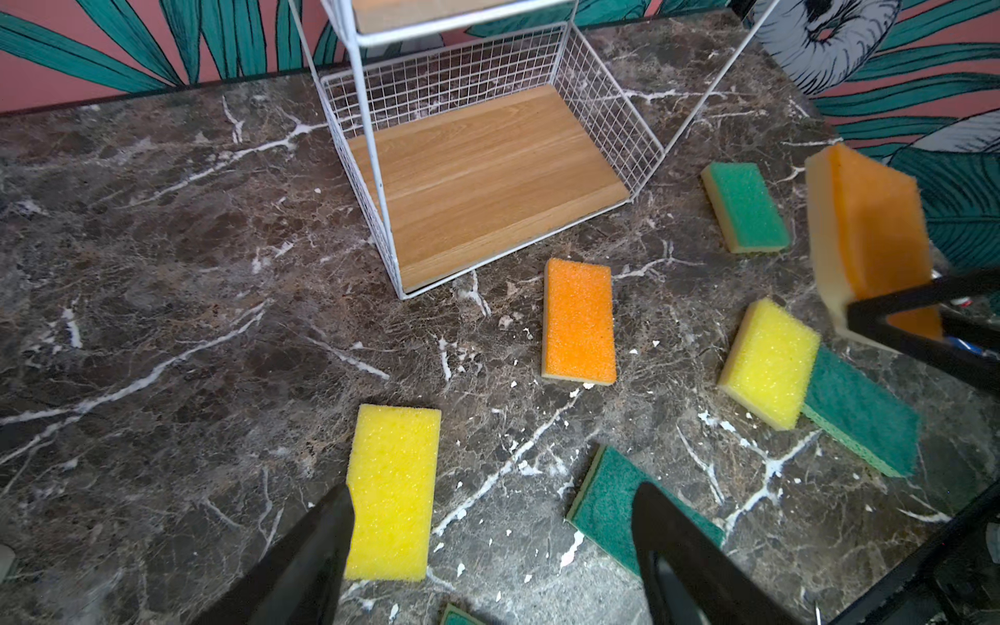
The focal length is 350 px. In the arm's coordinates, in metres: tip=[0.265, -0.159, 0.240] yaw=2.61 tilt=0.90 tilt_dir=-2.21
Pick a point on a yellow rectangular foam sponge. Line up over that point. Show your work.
Yellow rectangular foam sponge: pixel (394, 452)
Going straight down, the gripper lands at: (450, 484)
Gap right in the image ~ -0.047 m
Gap up in the image ~ 0.023 m
Image right, in the arm's axes = (cos(yaw), sin(yaw)) = (cos(2.61), sin(2.61)) = (-0.862, 0.507)
Image up, in the arm's axes = (-sin(yaw), cos(yaw)) = (-0.507, -0.862)
Move = gap right * image right + gap up * image up = -0.047 * (-0.862, 0.507) + 0.023 * (-0.507, -0.862) = (0.029, -0.044) m
Goal = tip + move = (0.265, -0.159) + (0.029, -0.044) = (0.294, -0.203) m
Length of the move = sqrt(0.029**2 + (-0.044)**2) = 0.053 m
Lined up before the move (within 0.02 m)? 0.053 >= 0.02, so no
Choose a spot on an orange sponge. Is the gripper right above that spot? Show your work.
Orange sponge: pixel (578, 324)
Going straight down, the gripper lands at: (450, 484)
Gap right in the image ~ 0.121 m
Gap up in the image ~ 0.134 m
Image right, in the arm's axes = (cos(yaw), sin(yaw)) = (cos(2.61), sin(2.61)) = (-0.862, 0.507)
Image up, in the arm's axes = (-sin(yaw), cos(yaw)) = (-0.507, -0.862)
Move = gap right * image right + gap up * image up = 0.121 * (-0.862, 0.507) + 0.134 * (-0.507, -0.862) = (-0.172, -0.054) m
Goal = tip + move = (0.265, -0.159) + (-0.172, -0.054) = (0.093, -0.213) m
Length of the move = sqrt((-0.172)**2 + (-0.054)**2) = 0.180 m
Lined up (within 0.02 m)? 0.180 >= 0.02, so no
